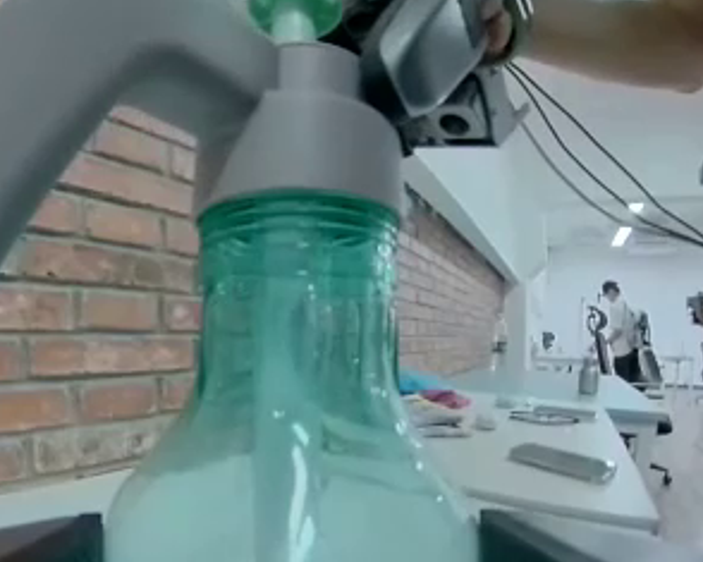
need distance the spot at pixel x=414, y=264 to the spot at pixel x=472, y=438
Report lengths in millimetres. 778
I'd like to know which is nearer the camera: the spot at pixel x=166, y=424 or the spot at pixel x=414, y=264. spot at pixel x=166, y=424
Give me the range from the camera to the spot at pixel x=422, y=89. Report lengths in millimetres. 109
Give the depth of the spot at pixel x=378, y=108 relative to the camera. Report lengths in millimetres. 108
Compared with the spot at pixel x=159, y=190, is the spot at pixel x=371, y=252 closer to the camera? Write 1 for yes and 0 for no. 1
Depth of the spot at pixel x=472, y=438 from the viewer in millimetres? 609
